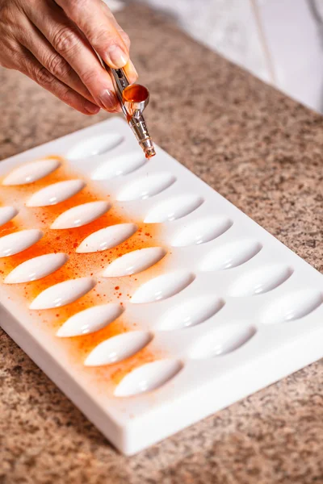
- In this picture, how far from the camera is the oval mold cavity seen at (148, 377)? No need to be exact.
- 24 in
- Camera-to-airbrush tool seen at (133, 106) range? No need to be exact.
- 27 in
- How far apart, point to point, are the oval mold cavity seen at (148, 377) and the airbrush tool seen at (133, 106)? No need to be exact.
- 7 in
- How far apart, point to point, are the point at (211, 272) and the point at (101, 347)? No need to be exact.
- 4 in
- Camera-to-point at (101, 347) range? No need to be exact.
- 25 in
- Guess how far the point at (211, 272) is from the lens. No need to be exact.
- 27 in
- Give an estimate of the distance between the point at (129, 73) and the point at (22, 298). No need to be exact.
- 7 in
